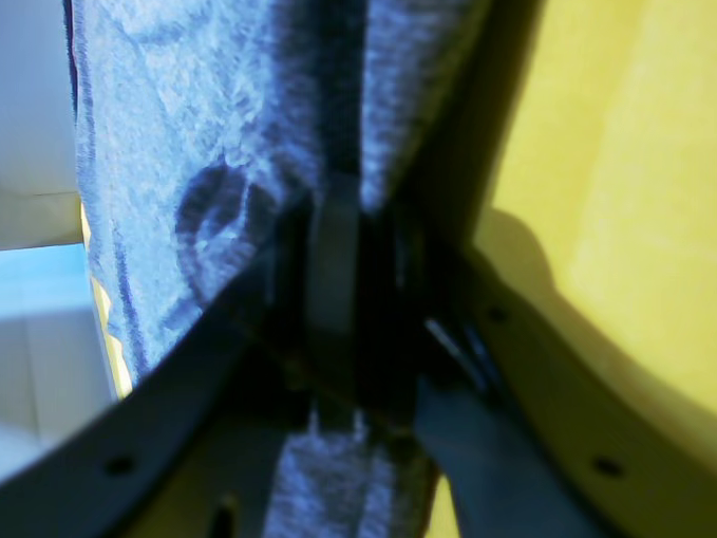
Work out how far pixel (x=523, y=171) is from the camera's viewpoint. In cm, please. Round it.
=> 9 cm
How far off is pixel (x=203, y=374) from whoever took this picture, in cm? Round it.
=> 7 cm
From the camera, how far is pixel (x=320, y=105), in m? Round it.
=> 0.10 m
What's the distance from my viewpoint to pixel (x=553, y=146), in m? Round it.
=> 0.09 m
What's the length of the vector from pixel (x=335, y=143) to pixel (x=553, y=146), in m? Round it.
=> 0.04 m
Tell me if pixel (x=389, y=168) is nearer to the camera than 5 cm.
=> No
